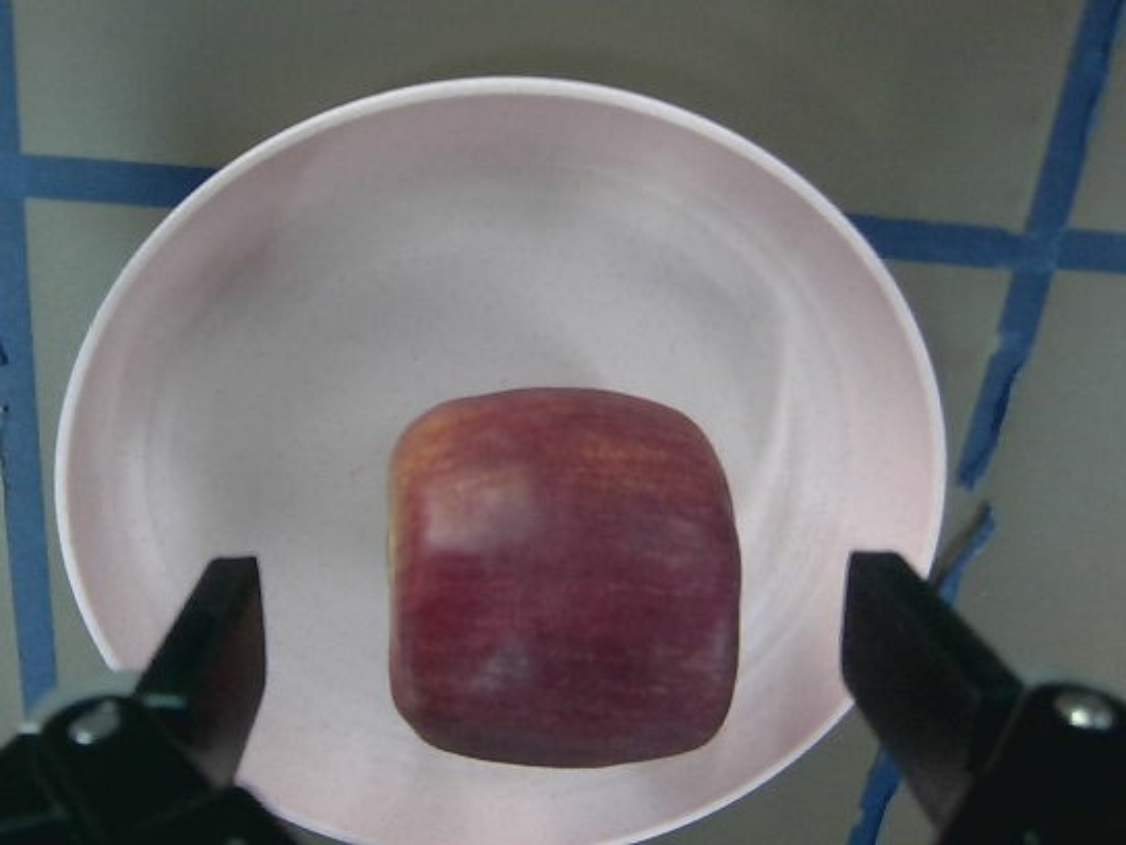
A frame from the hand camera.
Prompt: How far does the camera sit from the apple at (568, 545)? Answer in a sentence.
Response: It's roughly 0.166 m from the lens.

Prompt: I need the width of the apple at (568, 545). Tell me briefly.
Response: Best guess: 0.062 m.

